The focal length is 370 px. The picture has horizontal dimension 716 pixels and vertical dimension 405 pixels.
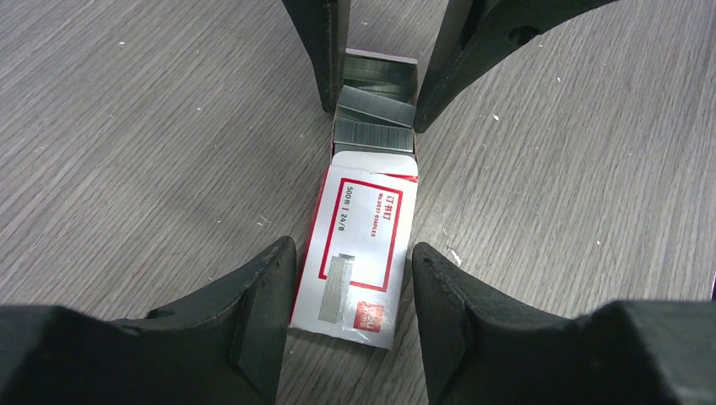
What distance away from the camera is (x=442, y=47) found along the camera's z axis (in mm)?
135

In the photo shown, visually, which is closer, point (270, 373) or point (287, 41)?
point (270, 373)

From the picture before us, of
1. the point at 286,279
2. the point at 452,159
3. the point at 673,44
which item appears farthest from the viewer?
the point at 673,44

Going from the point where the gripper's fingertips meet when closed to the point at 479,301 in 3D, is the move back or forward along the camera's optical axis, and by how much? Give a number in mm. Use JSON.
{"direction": "back", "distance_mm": 68}

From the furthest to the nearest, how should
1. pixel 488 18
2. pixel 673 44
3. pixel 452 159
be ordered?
pixel 673 44
pixel 452 159
pixel 488 18

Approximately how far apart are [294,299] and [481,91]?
0.14m

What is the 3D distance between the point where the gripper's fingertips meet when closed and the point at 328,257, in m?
0.01

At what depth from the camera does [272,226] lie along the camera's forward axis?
155 mm

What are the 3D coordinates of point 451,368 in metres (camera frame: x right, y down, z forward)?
(0.022, 0.038, 0.084)

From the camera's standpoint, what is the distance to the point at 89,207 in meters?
0.15

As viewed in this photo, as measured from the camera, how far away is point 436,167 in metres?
0.17

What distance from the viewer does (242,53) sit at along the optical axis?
181mm

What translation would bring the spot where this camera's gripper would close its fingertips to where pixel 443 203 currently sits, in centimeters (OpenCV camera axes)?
(4.2, -1.8, 1.9)

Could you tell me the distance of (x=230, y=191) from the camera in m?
0.16

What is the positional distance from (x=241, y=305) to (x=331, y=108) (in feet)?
0.36

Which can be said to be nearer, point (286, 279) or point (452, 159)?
point (286, 279)

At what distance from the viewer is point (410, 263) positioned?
156 millimetres

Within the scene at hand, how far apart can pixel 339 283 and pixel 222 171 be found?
0.07 metres

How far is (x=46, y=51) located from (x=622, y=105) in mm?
296

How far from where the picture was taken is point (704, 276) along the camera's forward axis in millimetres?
174

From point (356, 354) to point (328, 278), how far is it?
0.03 metres

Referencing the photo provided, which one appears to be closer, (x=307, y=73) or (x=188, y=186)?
(x=188, y=186)

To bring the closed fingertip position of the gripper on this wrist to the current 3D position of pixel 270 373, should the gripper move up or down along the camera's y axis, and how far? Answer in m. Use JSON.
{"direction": "down", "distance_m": 0.030}

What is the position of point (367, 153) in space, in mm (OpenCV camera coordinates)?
(4, -22, 159)

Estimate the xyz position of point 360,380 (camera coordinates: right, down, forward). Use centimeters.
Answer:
(0.1, 6.7, 13.9)

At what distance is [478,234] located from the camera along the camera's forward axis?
165 mm

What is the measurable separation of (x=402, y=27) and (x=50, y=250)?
0.19 meters
